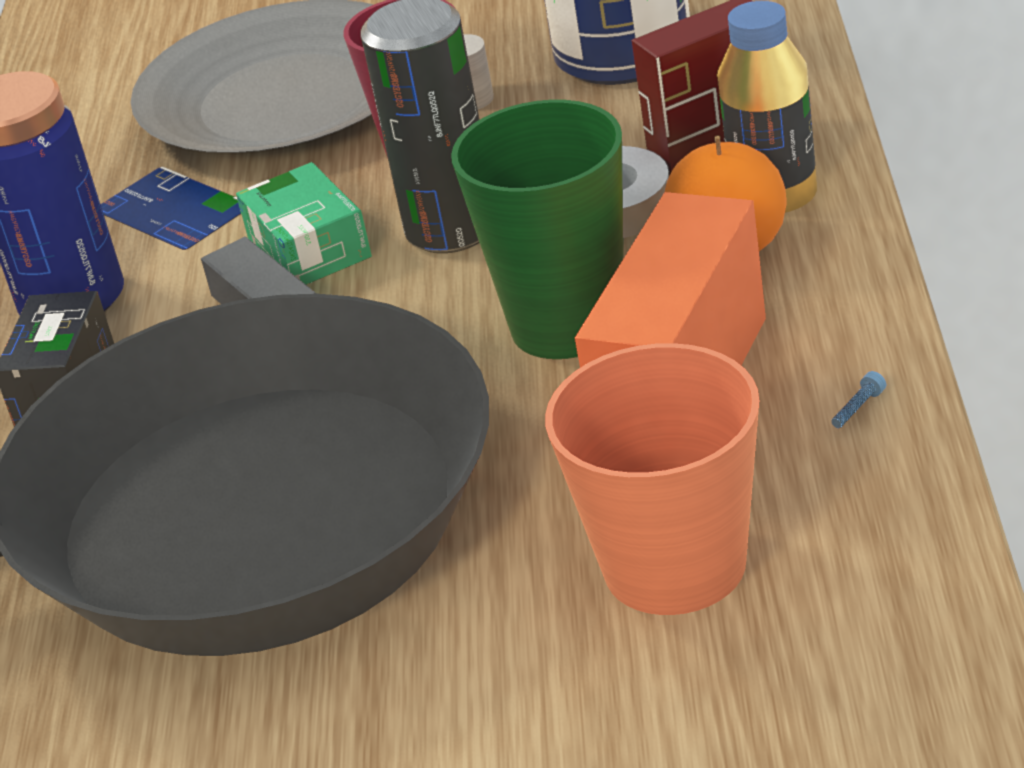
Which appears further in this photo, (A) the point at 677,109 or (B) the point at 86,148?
(B) the point at 86,148

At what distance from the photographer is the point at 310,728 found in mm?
955

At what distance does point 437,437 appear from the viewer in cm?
109.1

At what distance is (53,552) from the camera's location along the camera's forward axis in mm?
1058

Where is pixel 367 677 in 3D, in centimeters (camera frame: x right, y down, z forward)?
(-6.3, 12.8, 97.5)

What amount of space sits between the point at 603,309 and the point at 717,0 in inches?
17.26

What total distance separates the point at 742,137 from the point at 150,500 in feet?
1.204

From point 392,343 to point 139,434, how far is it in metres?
0.137

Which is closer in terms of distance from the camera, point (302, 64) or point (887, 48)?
point (302, 64)

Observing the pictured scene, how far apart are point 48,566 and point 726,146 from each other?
1.339 ft

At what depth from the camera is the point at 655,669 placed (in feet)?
3.121

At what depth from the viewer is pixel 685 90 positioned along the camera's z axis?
122.1cm

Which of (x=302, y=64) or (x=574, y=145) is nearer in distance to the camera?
(x=574, y=145)

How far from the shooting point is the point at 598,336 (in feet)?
3.361

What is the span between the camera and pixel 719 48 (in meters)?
1.218

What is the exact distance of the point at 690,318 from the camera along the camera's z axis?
103.0cm

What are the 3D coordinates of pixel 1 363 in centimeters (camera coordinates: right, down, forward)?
(-26.1, -1.0, 114.3)
